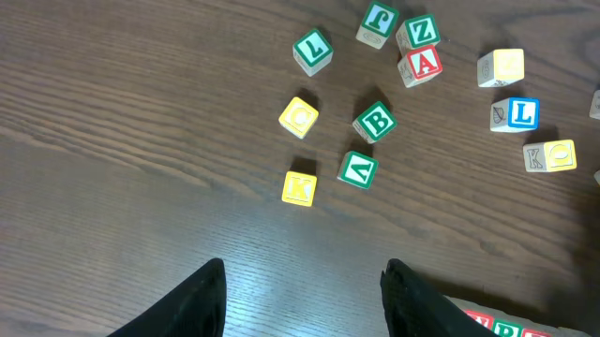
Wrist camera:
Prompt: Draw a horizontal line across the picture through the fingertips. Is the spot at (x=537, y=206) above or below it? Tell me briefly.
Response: In the picture, the spot at (x=537, y=206) is above the fingertips.

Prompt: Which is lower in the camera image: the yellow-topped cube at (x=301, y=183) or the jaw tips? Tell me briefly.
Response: In the camera image, the jaw tips appear lower than the yellow-topped cube at (x=301, y=183).

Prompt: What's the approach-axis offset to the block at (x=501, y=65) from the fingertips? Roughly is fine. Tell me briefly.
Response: Roughly 10 inches ahead of the tips.

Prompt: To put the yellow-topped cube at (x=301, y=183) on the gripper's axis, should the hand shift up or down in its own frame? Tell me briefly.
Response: The gripper should go down.

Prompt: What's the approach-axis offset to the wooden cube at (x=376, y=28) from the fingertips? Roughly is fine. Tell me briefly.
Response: Roughly 10 inches ahead of the tips.

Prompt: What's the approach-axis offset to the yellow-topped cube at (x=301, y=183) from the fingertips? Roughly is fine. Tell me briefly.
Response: Roughly 8 inches ahead of the tips.

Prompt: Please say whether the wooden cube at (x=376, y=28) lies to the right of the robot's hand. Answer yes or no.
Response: Yes

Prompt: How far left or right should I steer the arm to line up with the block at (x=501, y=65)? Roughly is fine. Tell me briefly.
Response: It comes to 8 inches right.

